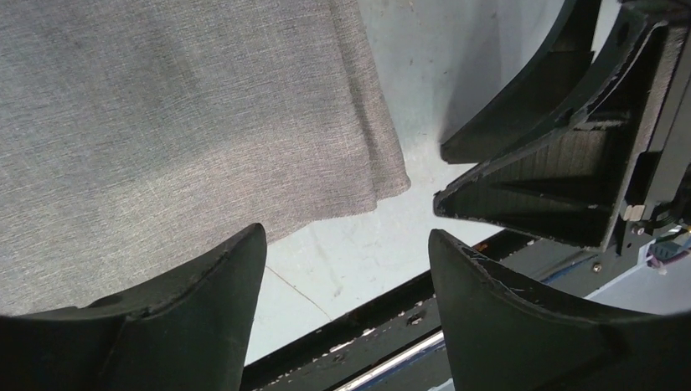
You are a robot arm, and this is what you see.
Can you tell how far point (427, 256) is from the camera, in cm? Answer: Around 28.0 cm.
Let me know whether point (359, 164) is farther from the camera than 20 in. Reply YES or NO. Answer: NO
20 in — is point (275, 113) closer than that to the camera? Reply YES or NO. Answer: YES
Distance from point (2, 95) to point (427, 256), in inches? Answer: Around 10.2 in.
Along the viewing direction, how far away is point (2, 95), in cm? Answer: The camera is 14.8 cm from point (2, 95).
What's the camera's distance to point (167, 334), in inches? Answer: It's about 2.8 in away.
